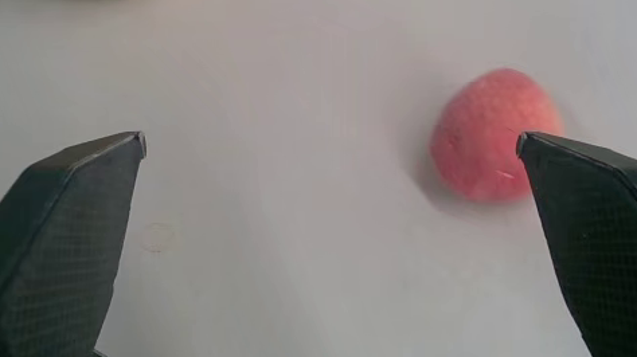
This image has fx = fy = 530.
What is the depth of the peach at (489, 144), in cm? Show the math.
True span ≈ 5.8 cm
Edges: (462, 193), (527, 77)
Apparent span = √((527 − 462)² + (193 − 77)²) = 133 px
Depth = focal length × true span ÷ apparent span = 530 × 5.8 ÷ 133 = 23.1 cm
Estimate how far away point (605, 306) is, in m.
0.074
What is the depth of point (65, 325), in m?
0.069
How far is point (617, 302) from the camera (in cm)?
7.2
